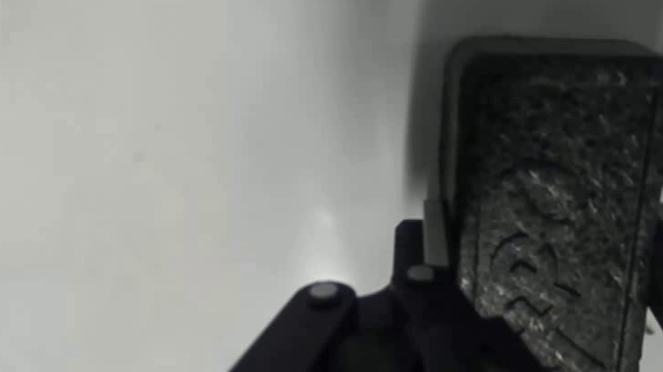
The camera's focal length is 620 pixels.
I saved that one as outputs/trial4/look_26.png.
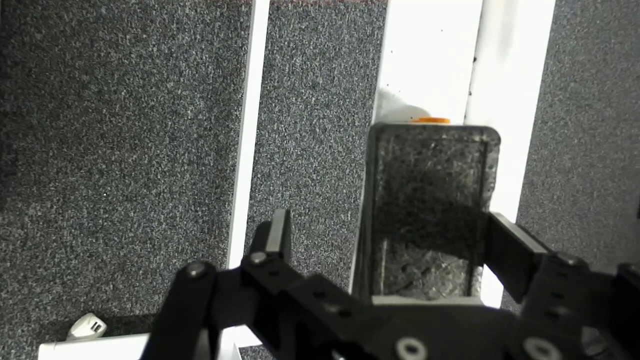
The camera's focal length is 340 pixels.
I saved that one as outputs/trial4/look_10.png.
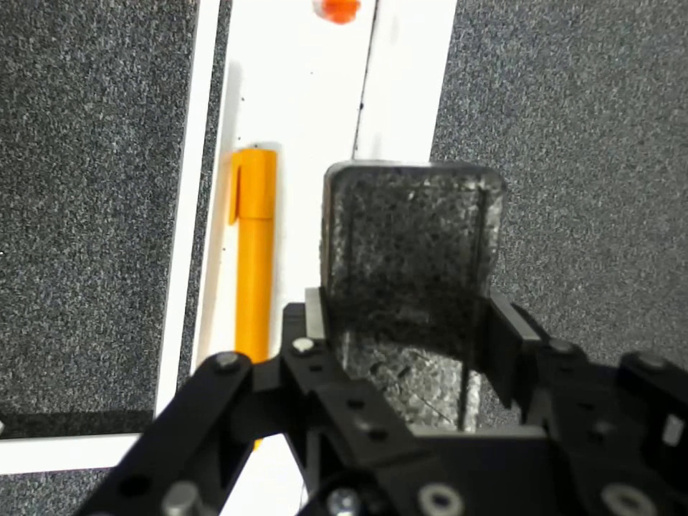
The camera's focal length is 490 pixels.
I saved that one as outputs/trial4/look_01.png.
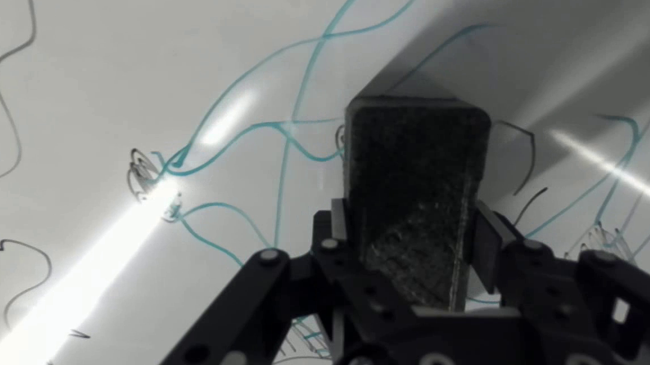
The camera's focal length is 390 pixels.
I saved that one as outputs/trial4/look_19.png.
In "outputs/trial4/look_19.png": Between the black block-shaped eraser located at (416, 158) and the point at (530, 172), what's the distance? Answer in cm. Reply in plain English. About 6.7 cm.
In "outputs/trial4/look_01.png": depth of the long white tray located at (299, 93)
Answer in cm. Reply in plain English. It's about 22.1 cm away.
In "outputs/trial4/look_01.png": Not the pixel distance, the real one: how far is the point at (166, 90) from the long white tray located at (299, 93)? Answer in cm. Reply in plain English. I get 78.1 cm.
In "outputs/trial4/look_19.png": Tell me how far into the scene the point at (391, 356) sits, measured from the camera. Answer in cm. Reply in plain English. It's 7.5 cm away.
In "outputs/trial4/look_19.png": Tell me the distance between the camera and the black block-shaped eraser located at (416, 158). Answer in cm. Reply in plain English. 13.7 cm or so.
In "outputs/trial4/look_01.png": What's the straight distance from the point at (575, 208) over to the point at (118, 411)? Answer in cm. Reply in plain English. About 126.6 cm.
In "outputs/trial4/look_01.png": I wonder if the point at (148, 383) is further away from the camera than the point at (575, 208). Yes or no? No.
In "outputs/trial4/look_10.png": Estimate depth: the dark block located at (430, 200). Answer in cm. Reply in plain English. Its depth is about 15.1 cm.
